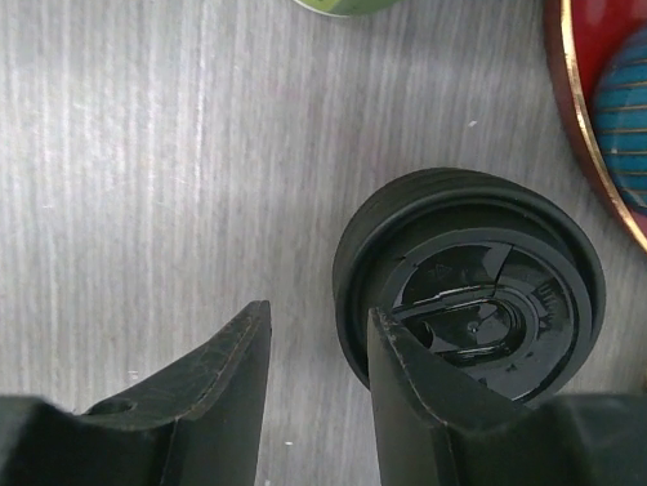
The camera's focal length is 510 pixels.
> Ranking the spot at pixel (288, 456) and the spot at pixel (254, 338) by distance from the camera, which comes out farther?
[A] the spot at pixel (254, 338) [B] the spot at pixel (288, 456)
B
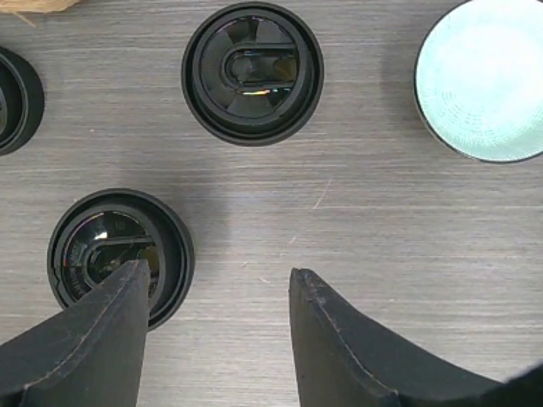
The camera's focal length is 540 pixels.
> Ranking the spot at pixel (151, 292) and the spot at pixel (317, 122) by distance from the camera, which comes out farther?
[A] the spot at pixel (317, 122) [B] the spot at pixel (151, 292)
A
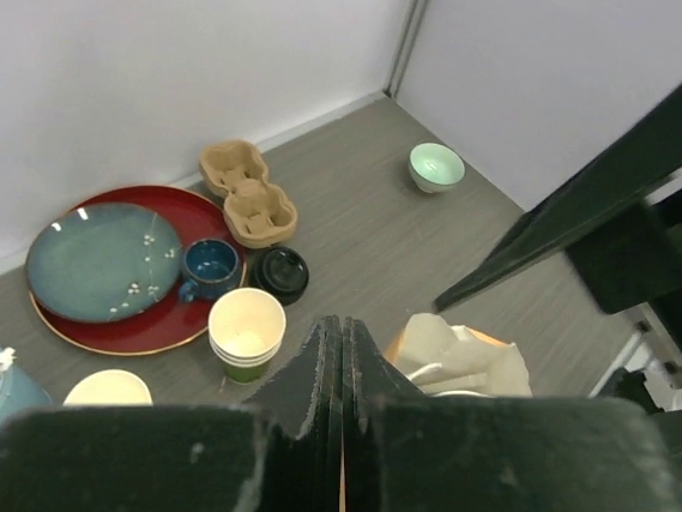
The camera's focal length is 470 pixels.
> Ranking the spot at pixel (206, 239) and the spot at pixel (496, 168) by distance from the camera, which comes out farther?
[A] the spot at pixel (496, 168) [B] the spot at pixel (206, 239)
A
